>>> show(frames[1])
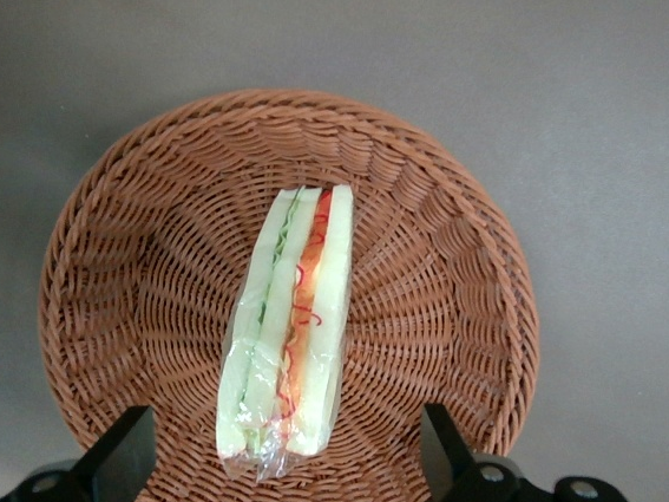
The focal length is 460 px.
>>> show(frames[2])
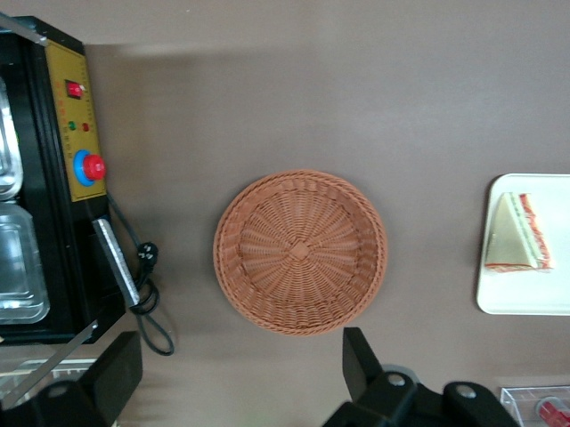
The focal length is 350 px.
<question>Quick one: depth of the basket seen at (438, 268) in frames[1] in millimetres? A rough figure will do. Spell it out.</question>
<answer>Two hundred eighty-nine millimetres.</answer>
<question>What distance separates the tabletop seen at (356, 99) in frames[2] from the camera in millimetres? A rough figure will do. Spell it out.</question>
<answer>Five hundred eighty-nine millimetres.</answer>
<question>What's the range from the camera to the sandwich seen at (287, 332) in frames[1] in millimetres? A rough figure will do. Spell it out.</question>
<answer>Two hundred eleven millimetres.</answer>
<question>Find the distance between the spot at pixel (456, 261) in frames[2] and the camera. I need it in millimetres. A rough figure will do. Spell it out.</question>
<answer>Six hundred forty-two millimetres.</answer>
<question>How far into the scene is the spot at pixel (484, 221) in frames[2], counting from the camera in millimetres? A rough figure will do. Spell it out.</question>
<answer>Six hundred twenty-seven millimetres.</answer>
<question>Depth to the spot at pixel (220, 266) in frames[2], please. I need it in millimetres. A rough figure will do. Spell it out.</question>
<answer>Five hundred ninety-six millimetres.</answer>
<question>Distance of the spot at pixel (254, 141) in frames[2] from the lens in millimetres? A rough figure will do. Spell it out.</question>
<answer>Six hundred five millimetres.</answer>
